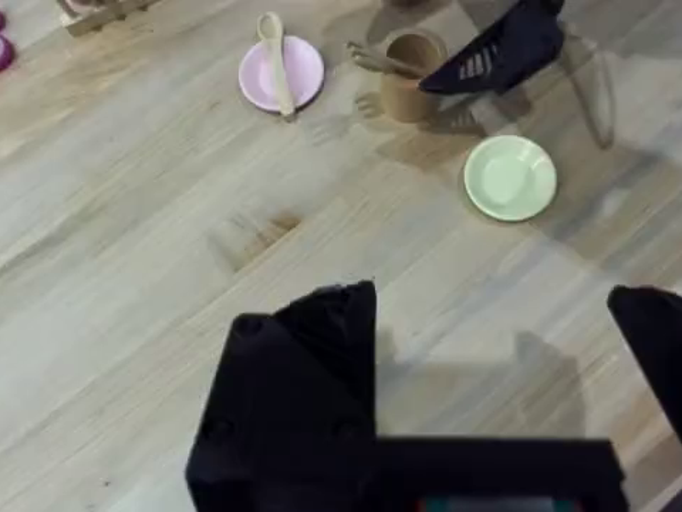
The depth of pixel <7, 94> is 52.2 cm.
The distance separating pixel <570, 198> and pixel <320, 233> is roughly 22.2 cm.
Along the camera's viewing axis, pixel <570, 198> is 44.3 cm out.
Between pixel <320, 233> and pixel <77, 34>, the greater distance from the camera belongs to pixel <77, 34>.
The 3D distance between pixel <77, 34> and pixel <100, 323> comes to 29.0 cm.
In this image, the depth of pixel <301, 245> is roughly 45.5 cm.
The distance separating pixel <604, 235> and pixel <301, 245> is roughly 26.2 cm.
